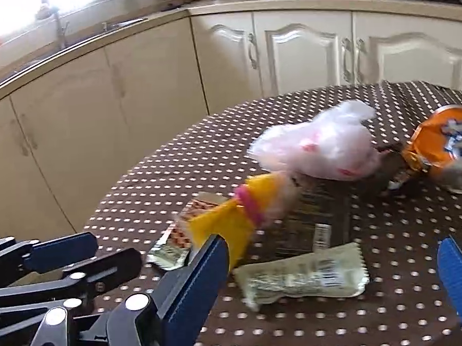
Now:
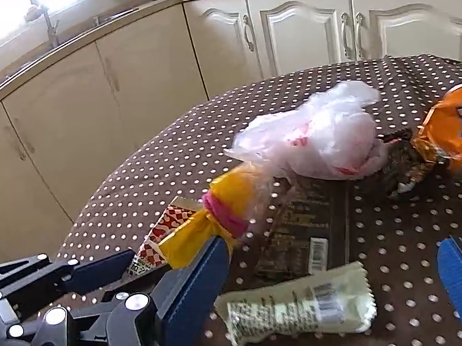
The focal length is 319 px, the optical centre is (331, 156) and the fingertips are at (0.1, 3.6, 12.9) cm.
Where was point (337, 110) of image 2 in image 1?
[341, 124]
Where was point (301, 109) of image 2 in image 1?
[311, 122]
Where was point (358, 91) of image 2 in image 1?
[359, 109]
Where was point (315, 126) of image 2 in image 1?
[322, 135]
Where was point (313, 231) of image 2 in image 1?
[318, 218]
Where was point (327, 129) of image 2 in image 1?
[332, 138]
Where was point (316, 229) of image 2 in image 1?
[320, 217]
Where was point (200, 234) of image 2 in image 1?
[225, 220]
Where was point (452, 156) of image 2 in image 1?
[433, 163]
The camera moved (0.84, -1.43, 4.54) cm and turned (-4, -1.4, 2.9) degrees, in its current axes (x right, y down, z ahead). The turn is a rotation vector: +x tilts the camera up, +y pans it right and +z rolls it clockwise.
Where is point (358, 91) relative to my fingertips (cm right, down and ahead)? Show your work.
Same point in image 1: (359, 109)
Lens distortion: small
With the camera's turn undone = (359, 109) rotated by (4, 1.4, -2.9) degrees = (364, 84)
Disparity in y = 84 - 91 = -7 px, too small to triangulate
Estimated depth ≈ 19.0 cm
Right of the camera = (x - centre x) × depth / focal length = (358 - 331) × 19.0 / 319 = 1.6 cm
Down from the camera = (y - centre y) × depth / focal length = (91 - 156) × 19.0 / 319 = -3.9 cm
Offset = (right, down, depth) - fingertips = (1.6, -3.9, 19.0) - (0.1, 3.6, 12.9) = (1.5, -7.5, 6.1) cm
Is that point where the fingertips would close? no
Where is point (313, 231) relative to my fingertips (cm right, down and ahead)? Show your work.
Same point in image 1: (318, 218)
Lens distortion: small
With the camera's turn undone = (318, 218) rotated by (4, 1.4, -2.9) degrees = (328, 196)
Disparity in y = 196 - 231 = -35 px
Pixels from centre = 196 - 156 = 40 px
Depth = (focal length × move down - pixels from centre × move ahead) / disparity = (319 × (-1.43) - 40 × 4.54) / (-35) = (-456.17 - 181.6) / (-35) = -637.77 / (-35) = 18.2 cm
Right of the camera = (x - centre x) × depth / focal length = (313 - 331) × 18.2 / 319 = -1.0 cm
Down from the camera = (y - centre y) × depth / focal length = (231 - 156) × 18.2 / 319 = 4.3 cm
Offset = (right, down, depth) - fingertips = (-1.0, 4.3, 18.2) - (0.1, 3.6, 12.9) = (-1.1, 0.7, 5.3) cm
Is that point where the fingertips would close? no
